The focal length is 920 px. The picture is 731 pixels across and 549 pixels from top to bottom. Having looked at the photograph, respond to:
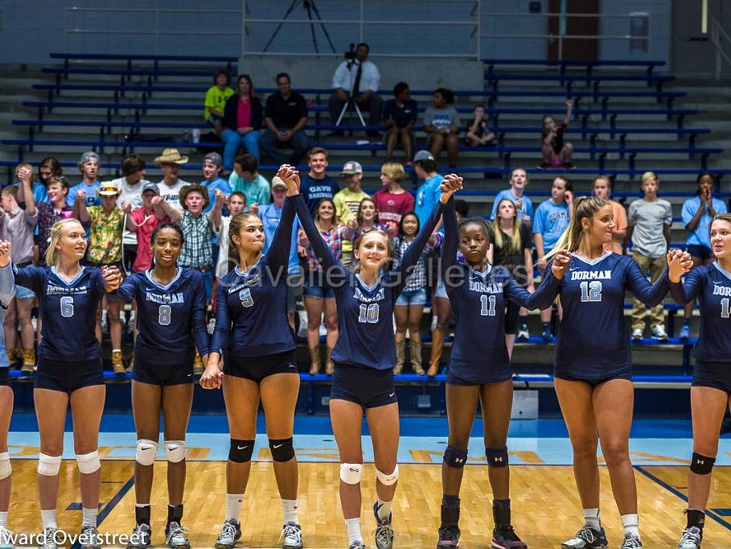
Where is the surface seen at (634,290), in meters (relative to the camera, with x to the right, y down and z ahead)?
(1.51, 0.09, 5.14)

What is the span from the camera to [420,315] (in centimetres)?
934

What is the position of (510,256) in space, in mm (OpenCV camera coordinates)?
(1476, -184, 9340)

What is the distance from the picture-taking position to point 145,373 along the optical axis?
17.2 ft

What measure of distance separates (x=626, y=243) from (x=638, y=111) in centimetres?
498

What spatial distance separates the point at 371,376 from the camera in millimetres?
5109

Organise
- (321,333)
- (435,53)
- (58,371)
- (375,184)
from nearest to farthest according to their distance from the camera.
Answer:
(58,371) → (321,333) → (375,184) → (435,53)

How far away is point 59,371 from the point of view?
16.7 ft

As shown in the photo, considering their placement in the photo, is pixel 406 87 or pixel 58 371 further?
pixel 406 87

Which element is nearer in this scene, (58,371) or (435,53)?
(58,371)

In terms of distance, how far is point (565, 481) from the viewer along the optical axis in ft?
22.7

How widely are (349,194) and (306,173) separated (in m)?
0.72

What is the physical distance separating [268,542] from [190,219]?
4.24 m

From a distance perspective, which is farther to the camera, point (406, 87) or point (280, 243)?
point (406, 87)

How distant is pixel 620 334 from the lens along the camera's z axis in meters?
5.13

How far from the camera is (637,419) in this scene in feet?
30.9

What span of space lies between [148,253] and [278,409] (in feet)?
14.3

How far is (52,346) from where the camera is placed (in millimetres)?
5124

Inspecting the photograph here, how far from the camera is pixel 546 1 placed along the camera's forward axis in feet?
54.0

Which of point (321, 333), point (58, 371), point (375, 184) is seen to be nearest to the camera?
point (58, 371)

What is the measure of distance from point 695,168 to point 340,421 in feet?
33.7

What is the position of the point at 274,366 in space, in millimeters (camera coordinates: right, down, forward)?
(-525, 532, 5305)

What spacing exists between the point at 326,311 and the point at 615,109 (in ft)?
25.2
